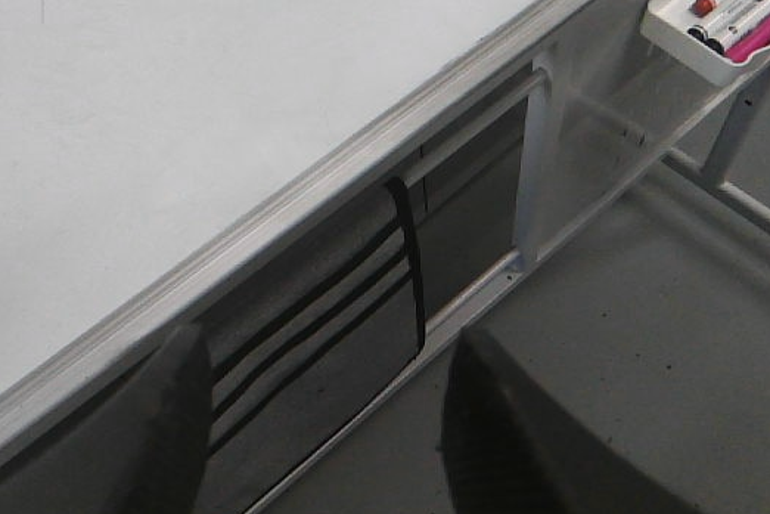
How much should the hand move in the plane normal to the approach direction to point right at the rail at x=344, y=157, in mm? It's 11 millimeters right and 46 millimeters down.
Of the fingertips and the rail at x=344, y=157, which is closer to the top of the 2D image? The rail at x=344, y=157 is closer to the top edge than the fingertips.
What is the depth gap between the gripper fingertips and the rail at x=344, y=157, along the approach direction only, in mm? Approx. 237 millimeters.
